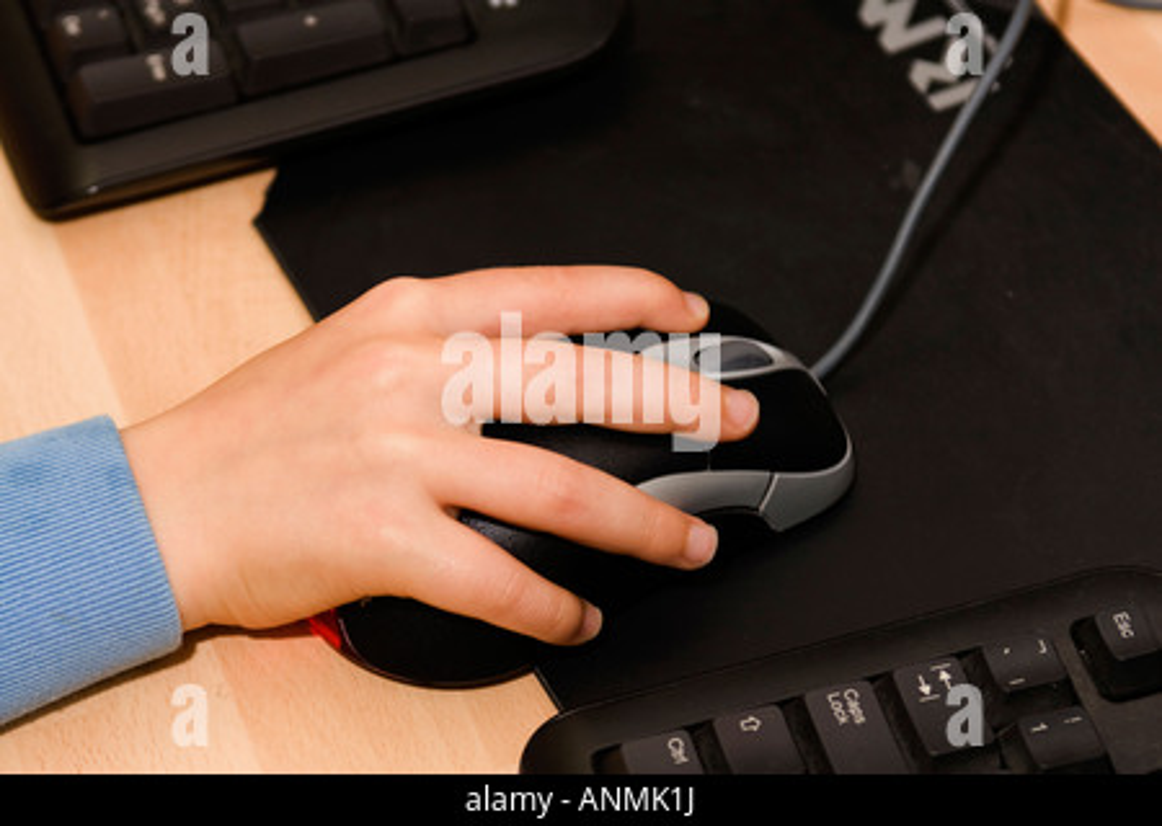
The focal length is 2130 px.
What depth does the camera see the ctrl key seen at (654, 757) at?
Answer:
Maybe 40.5 cm.
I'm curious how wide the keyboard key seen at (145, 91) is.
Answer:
I'd put it at 1.5 cm.
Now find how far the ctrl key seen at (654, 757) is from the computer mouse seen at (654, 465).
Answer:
Approximately 6.2 cm.
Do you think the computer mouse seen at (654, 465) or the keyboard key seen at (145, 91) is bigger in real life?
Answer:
In real life, the computer mouse.
